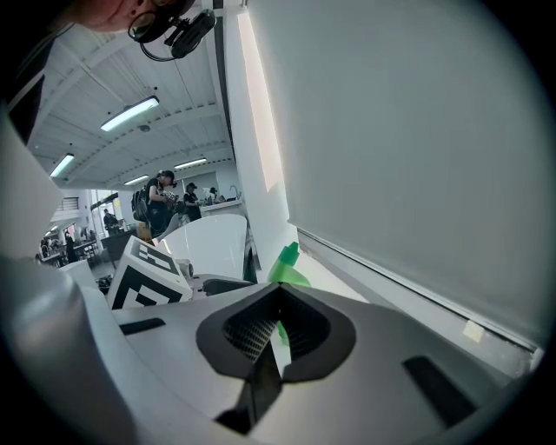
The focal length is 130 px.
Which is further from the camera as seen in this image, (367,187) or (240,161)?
(240,161)

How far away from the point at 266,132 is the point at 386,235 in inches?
22.46

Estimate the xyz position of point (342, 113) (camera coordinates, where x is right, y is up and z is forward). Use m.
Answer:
(0.105, 0.177, 0.169)

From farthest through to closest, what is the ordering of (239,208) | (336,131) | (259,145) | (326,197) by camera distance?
1. (239,208)
2. (259,145)
3. (326,197)
4. (336,131)

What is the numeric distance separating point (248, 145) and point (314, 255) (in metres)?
0.584

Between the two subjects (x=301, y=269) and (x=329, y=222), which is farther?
(x=301, y=269)

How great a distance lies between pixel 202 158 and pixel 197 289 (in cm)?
460.6

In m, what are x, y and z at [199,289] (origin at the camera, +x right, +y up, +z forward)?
(-0.109, -0.095, 0.151)

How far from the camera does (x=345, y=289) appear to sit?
1.242 feet

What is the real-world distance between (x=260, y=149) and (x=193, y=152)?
170.40 inches

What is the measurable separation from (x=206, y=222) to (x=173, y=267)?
1.102 m

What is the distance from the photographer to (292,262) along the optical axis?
0.687 ft

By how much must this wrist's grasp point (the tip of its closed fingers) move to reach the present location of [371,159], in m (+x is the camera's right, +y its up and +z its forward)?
(0.135, 0.138, 0.045)

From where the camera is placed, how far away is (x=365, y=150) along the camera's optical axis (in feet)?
0.514

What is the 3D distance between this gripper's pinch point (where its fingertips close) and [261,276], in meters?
0.496

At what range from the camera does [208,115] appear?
2.046 metres

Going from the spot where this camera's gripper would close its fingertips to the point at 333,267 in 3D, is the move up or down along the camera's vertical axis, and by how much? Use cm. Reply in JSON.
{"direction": "down", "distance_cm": 13.0}

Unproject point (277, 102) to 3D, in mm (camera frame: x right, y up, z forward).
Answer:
(-6, 448, 399)

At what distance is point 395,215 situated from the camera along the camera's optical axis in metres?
0.136

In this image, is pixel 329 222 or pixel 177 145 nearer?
pixel 329 222

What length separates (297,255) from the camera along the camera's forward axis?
0.216 metres

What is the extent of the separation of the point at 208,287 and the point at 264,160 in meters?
0.505

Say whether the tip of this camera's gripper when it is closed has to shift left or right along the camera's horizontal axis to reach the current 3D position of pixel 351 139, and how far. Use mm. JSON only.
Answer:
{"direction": "right", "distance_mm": 122}

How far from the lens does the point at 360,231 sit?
0.204 meters

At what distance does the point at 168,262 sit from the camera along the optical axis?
125mm

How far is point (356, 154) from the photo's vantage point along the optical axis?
6.87 inches

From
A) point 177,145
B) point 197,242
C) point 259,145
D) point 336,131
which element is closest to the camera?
point 336,131
